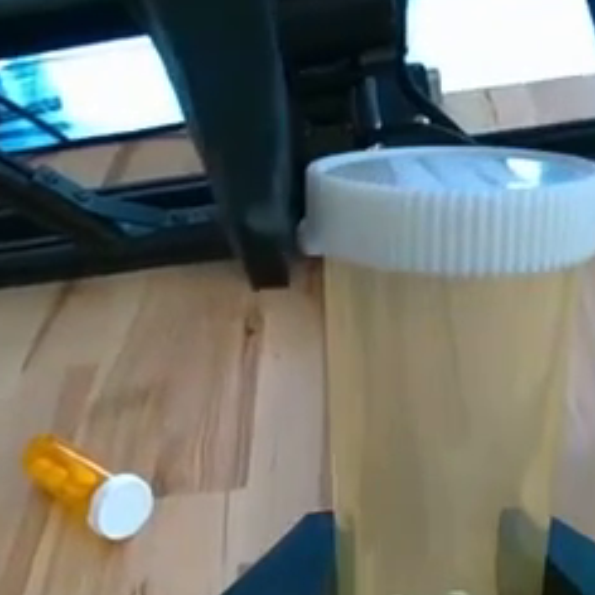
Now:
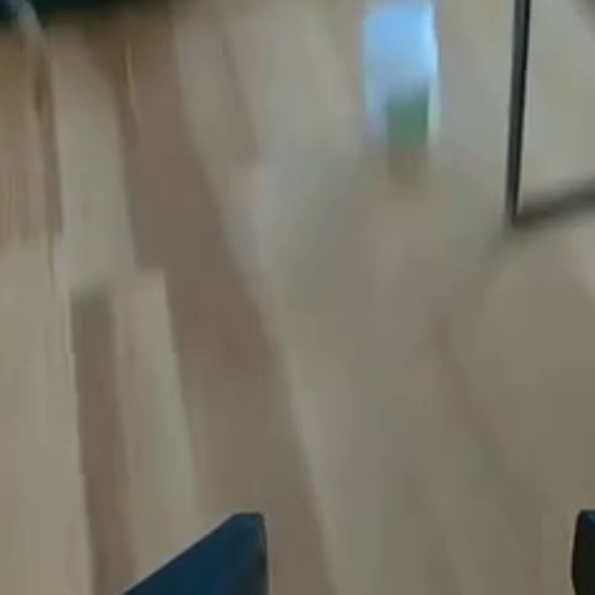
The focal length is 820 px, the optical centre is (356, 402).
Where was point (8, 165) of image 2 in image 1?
[203, 403]
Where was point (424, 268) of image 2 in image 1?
out of view
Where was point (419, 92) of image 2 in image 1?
out of view
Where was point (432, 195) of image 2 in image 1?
out of view
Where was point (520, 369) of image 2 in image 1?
out of view
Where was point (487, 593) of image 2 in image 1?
out of view
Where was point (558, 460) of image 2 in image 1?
out of view
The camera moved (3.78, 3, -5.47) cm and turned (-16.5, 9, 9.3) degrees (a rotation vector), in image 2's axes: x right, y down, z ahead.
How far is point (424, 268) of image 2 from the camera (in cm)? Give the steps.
Match in image 1: out of view, so can't triangulate
Depth ≈ 35.5 cm
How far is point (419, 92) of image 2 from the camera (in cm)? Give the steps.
Match in image 1: out of view, so can't triangulate
Depth ≈ 35.9 cm
